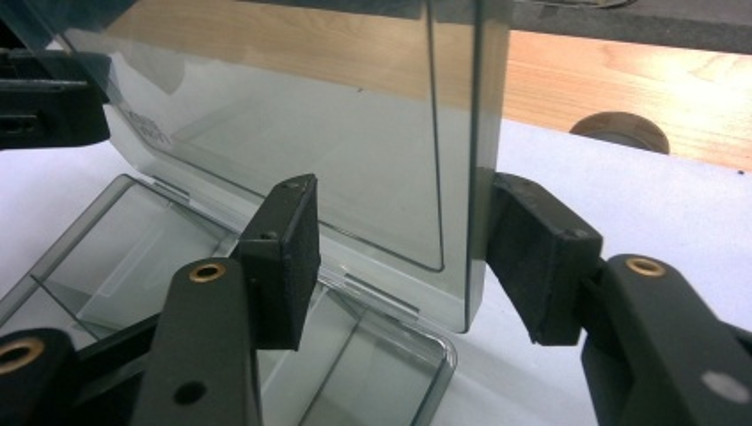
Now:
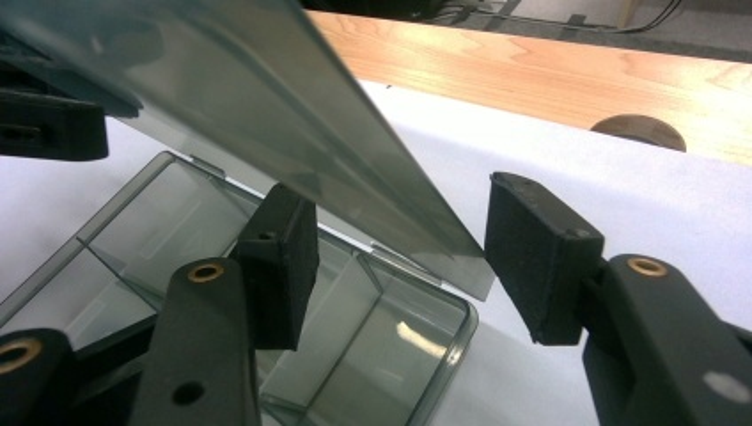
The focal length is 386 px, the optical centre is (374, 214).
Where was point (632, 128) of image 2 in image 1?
[614, 126]
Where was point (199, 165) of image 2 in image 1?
[160, 190]
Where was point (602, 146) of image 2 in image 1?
[583, 150]
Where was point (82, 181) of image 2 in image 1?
[42, 203]
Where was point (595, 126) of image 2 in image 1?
[575, 126]
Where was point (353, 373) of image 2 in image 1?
[333, 407]
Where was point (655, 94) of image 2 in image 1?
[636, 89]
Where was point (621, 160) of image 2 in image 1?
[603, 165]
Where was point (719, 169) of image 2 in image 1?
[703, 173]
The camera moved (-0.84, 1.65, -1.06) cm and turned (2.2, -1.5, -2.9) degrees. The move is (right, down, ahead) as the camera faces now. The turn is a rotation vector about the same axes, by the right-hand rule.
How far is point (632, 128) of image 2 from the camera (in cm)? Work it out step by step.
In image 1: (614, 126)
Lens distortion: small
Corrected for the turn = (614, 126) rotated by (-2.2, 1.5, 2.9) degrees = (630, 153)
Disparity in y = 153 - 128 = 25 px
Pixels from centre = 153 - 214 = -61 px
Depth = (focal length × move down - pixels from centre × move ahead) / disparity = (386 × 1.65 - (-61) × (-1.06)) / 25 = (636.9 - 64.66) / 25 = 572.24 / 25 = 22.9 cm
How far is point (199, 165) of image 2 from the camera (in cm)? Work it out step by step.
In image 1: (160, 190)
Lens distortion: small
Corrected for the turn = (160, 190) rotated by (-2.2, 1.5, 2.9) degrees = (175, 195)
Disparity in y = 195 - 165 = 30 px
Pixels from centre = 195 - 214 = -19 px
Depth = (focal length × move down - pixels from centre × move ahead) / disparity = (386 × 1.65 - (-19) × (-1.06)) / 30 = (636.9 - 20.14) / 30 = 616.76 / 30 = 20.6 cm
